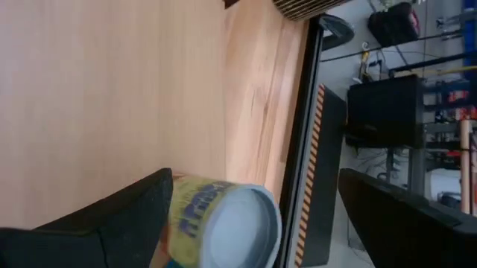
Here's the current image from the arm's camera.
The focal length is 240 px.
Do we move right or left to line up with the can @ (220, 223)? My answer: left.
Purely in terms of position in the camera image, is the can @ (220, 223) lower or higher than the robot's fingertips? The can @ (220, 223) is lower in the camera image.
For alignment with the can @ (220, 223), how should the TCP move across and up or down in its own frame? Shift 2.0 cm to the left and 4.0 cm down.
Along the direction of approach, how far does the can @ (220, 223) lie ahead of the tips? The can @ (220, 223) is 1.5 cm ahead.
